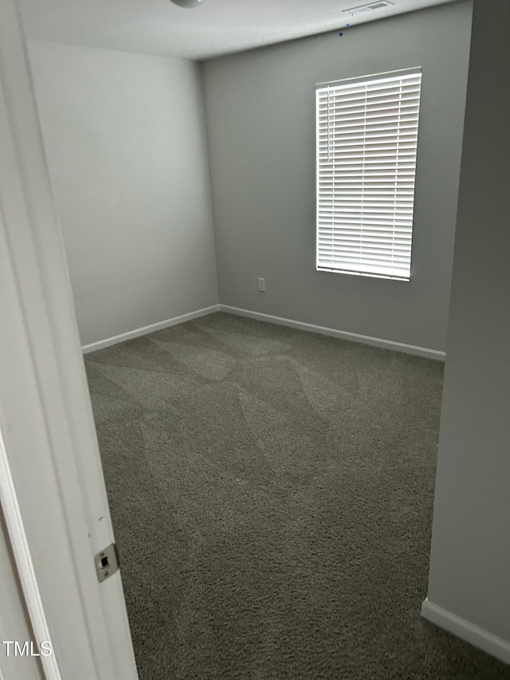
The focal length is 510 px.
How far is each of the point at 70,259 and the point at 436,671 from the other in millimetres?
3668

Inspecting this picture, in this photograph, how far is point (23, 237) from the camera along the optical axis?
562 mm

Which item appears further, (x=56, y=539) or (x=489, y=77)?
(x=489, y=77)

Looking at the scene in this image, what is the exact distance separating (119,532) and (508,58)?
85.2 inches

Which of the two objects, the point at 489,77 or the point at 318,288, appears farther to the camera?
the point at 318,288

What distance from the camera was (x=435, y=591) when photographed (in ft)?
5.67

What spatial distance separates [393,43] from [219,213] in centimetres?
214

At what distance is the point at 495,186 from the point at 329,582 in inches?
58.3

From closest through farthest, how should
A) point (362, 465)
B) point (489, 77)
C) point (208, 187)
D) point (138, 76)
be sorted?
point (489, 77) < point (362, 465) < point (138, 76) < point (208, 187)

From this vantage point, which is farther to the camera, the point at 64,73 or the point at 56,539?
the point at 64,73

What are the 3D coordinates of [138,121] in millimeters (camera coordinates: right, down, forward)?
(-975, -1823, 4293)

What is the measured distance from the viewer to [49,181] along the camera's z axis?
1.90ft

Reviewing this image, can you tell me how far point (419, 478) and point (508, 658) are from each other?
3.19 ft

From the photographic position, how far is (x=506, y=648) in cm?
158

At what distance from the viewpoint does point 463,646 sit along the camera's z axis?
1.65 metres

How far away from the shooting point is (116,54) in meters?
4.01

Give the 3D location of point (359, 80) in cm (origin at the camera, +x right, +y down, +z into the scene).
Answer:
(75, -186, 369)

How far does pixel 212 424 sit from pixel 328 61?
9.19ft

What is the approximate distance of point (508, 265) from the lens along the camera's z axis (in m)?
1.30

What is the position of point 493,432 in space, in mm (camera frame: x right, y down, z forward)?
(672, 260, 1447)

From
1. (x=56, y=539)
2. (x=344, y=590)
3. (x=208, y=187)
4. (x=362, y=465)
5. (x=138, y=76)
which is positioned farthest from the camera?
(x=208, y=187)

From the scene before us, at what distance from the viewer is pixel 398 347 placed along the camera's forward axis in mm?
4102

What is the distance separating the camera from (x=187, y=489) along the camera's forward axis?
98.3 inches
